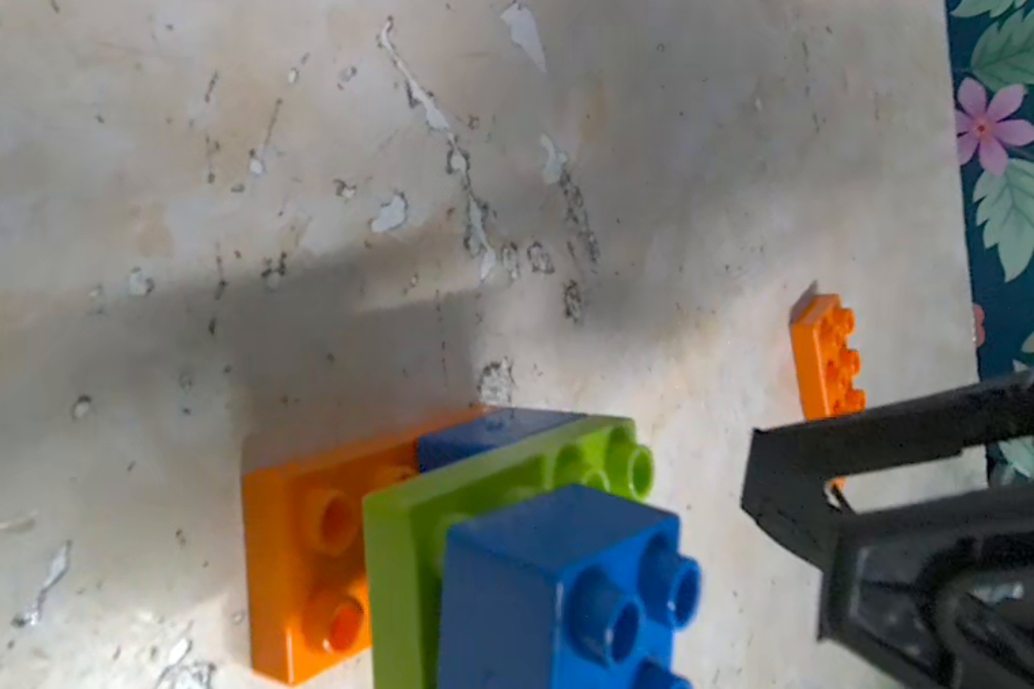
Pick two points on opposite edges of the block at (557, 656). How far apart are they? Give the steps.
Physical size ~ 3.4 cm
Edges: (439, 649), (672, 663)
Apparent size = sqrt((672 - 439)**2 + (663 - 649)**2) = 233 px
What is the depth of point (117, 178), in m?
0.138
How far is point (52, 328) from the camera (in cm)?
12.9
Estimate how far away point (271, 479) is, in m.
0.151
